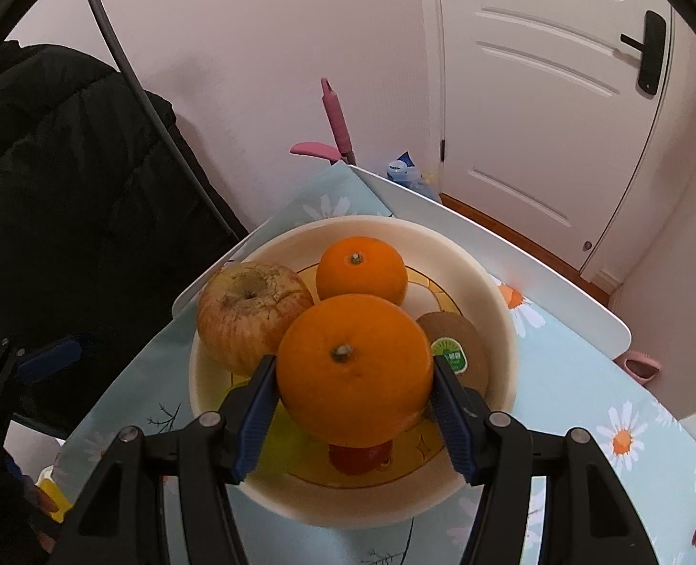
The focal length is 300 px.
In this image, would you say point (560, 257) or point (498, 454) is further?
point (560, 257)

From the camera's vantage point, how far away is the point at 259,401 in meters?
0.088

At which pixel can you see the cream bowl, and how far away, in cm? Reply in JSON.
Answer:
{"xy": [491, 287], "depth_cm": 16.3}

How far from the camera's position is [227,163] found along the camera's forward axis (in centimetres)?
60.5

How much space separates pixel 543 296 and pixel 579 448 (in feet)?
0.471

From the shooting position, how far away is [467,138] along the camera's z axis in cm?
99.9

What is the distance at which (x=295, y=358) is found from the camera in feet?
0.321

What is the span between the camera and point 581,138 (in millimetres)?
626

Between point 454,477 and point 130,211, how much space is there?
0.471 metres

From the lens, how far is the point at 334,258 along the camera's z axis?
0.176 meters

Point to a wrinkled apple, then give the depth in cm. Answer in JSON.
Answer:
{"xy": [251, 314], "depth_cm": 14.0}

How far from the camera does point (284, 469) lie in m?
0.128

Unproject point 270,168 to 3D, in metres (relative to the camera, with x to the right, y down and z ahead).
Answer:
(-0.201, -0.296, 0.702)

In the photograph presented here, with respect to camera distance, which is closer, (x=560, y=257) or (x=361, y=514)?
(x=361, y=514)

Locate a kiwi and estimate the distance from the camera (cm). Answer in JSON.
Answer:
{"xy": [455, 339], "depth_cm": 14.1}

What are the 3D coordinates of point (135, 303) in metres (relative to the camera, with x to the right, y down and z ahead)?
(-0.295, 0.028, 0.329)

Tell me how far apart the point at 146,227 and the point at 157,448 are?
414 mm

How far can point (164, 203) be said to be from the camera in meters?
0.385

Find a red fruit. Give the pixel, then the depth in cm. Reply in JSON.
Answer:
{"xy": [358, 456], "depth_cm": 12.8}

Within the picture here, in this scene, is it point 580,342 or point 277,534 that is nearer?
point 277,534

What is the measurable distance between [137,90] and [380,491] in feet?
1.565
